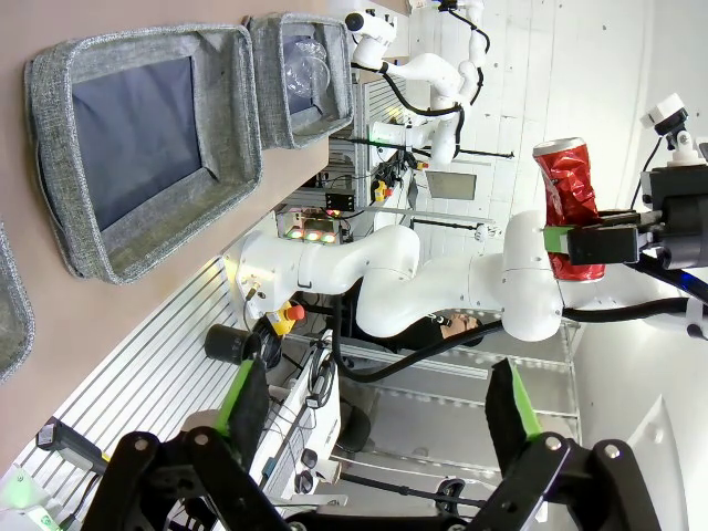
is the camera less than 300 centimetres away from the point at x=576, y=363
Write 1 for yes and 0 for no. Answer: 0
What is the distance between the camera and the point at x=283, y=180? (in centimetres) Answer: Looking through the camera, the point at x=283, y=180 is about 76.0 centimetres away.
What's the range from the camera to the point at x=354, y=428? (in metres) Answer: The estimated depth of the point at x=354, y=428 from the camera is 3.047 metres.
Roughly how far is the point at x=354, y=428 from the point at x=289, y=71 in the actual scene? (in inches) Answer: As the crow flies, the point at x=354, y=428 to the point at x=289, y=71 is 113.7 inches.
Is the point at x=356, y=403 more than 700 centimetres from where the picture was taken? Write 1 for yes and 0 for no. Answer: 0
